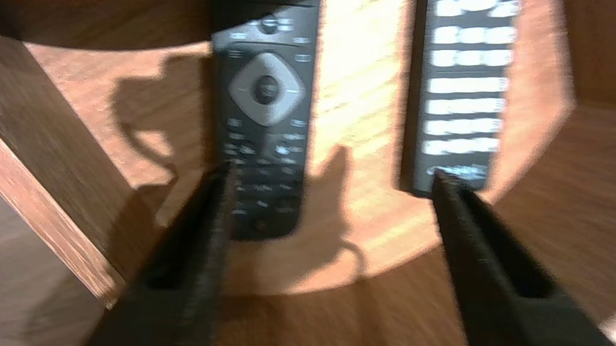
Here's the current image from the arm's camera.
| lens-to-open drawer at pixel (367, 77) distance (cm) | 20.8 |
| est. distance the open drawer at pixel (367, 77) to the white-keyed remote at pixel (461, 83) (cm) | 4.7 |
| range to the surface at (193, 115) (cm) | 19.5 |
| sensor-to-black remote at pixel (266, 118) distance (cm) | 18.3 |
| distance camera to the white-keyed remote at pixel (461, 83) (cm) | 19.6 |
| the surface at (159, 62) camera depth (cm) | 18.5 |
